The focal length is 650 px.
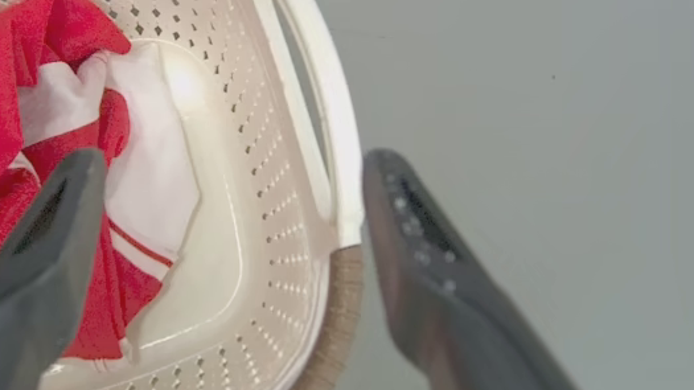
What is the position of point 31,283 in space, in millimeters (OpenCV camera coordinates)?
(-40, 11, 78)

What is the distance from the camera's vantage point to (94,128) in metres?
0.320

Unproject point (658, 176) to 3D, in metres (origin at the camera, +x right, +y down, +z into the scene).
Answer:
(0.180, -0.013, 0.423)

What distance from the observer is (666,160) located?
42.6cm

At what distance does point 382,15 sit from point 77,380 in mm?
281

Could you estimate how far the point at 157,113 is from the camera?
1.194 feet

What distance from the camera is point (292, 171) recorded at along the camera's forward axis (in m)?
0.277

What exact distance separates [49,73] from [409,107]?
0.697 feet

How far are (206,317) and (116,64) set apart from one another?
0.153 metres

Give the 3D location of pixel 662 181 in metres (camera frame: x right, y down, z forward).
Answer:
(0.182, -0.010, 0.423)

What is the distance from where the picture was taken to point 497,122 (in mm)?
414

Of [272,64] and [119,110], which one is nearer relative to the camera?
[272,64]

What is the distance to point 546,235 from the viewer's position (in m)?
0.408

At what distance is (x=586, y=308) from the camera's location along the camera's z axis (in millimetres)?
402

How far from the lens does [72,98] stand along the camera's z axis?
1.023 ft

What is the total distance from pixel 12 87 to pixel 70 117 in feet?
0.135

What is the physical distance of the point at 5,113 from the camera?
270 mm

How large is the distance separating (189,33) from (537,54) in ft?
0.707

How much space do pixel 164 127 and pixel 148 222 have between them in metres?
0.056
